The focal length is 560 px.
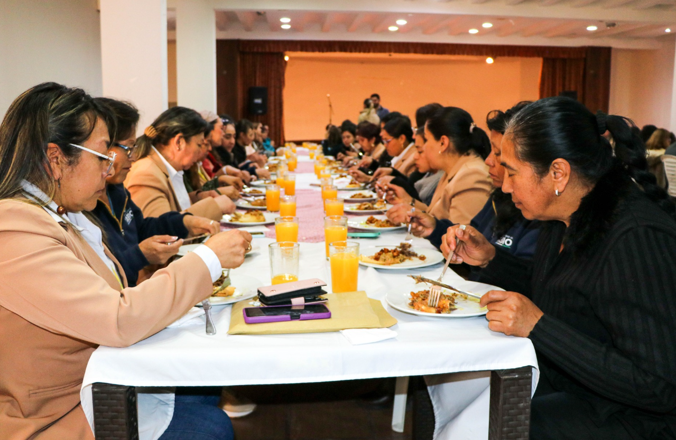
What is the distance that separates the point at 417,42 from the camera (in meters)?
12.6

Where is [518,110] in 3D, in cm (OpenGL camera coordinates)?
(51, 31, -160)

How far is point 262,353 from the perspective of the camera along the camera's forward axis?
42.6 inches

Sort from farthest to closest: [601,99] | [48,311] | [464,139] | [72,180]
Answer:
[601,99]
[464,139]
[72,180]
[48,311]

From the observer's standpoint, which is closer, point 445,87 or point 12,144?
point 12,144

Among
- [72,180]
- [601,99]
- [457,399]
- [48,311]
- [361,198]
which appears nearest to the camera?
[48,311]

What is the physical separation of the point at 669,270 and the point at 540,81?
47.8 ft

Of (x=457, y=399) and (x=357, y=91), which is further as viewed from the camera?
(x=357, y=91)

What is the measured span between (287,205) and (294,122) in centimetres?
1359

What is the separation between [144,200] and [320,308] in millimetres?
1723

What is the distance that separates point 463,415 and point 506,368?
0.24 m

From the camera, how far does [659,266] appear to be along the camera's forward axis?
45.9 inches

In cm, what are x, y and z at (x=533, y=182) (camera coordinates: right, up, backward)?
(47, 9, -135)

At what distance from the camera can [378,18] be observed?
35.3 feet

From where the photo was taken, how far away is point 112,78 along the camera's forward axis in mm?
3723

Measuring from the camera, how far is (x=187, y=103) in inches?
306

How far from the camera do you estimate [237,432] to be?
7.35 ft

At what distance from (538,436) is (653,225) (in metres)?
0.54

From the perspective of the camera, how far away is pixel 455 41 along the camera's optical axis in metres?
12.7

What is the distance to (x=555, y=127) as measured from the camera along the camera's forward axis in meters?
1.30

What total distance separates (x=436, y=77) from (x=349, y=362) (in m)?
15.9

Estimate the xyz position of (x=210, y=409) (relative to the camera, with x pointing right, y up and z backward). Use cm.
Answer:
(-33, -50, -147)

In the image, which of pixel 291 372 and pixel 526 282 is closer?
pixel 291 372
